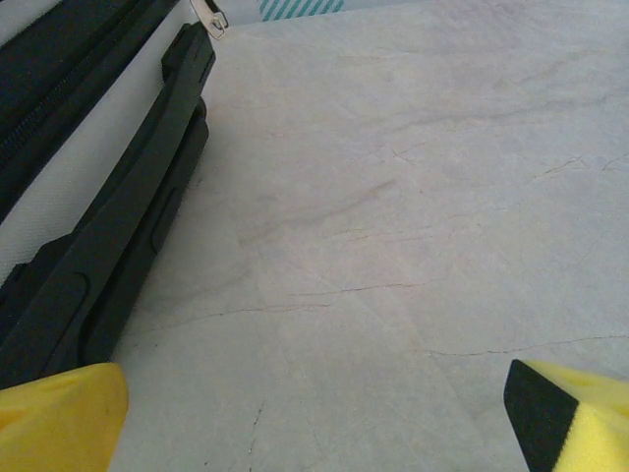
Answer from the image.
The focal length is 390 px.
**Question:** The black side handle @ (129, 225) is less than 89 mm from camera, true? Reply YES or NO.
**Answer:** NO

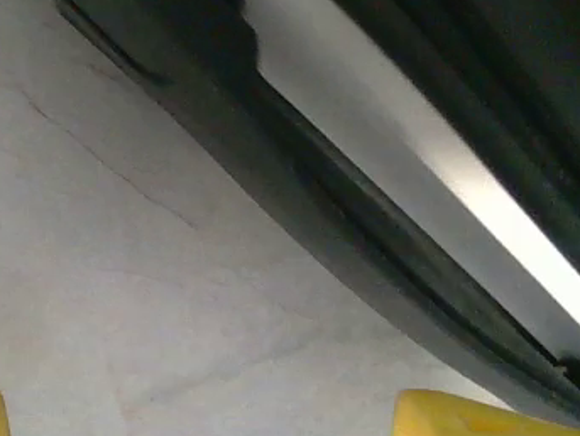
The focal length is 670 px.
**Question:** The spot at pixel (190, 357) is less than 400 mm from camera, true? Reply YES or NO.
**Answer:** YES

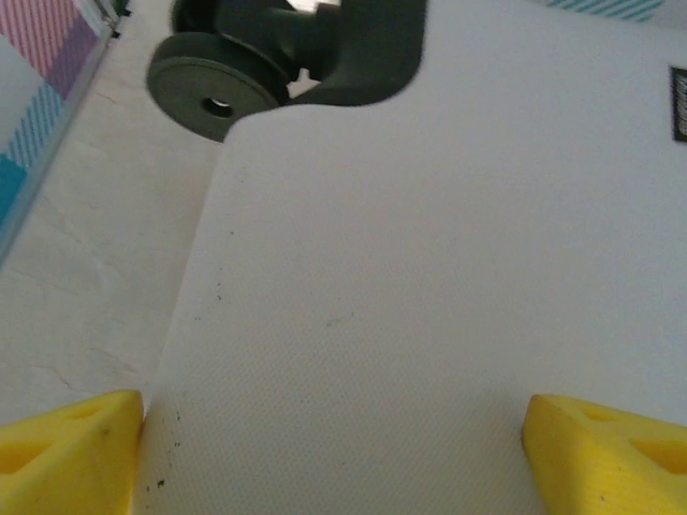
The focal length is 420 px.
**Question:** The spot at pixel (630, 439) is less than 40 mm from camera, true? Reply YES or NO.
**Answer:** NO

